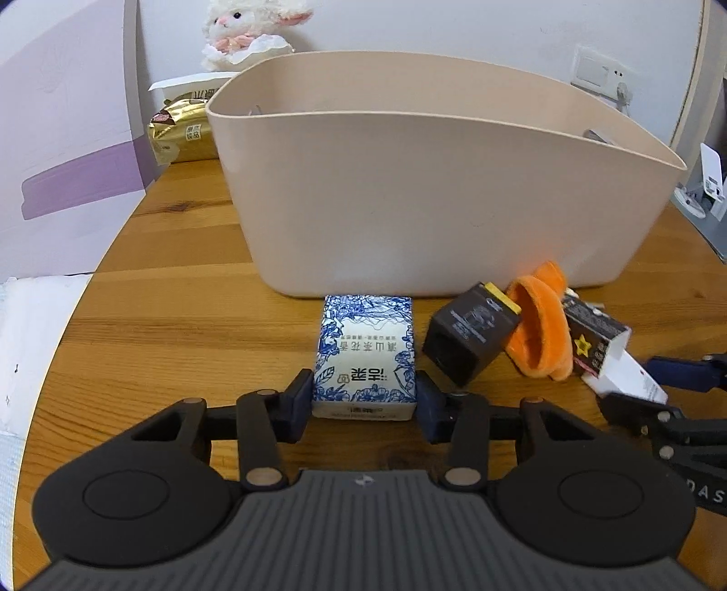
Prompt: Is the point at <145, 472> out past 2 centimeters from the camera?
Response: yep

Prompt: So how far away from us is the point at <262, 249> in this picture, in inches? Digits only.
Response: 6.8

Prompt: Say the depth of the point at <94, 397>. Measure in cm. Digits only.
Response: 15.5

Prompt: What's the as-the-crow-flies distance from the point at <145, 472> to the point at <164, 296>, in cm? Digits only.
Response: 18.9

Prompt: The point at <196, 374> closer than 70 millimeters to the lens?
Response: nope

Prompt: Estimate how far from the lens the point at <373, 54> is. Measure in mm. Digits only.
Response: 250

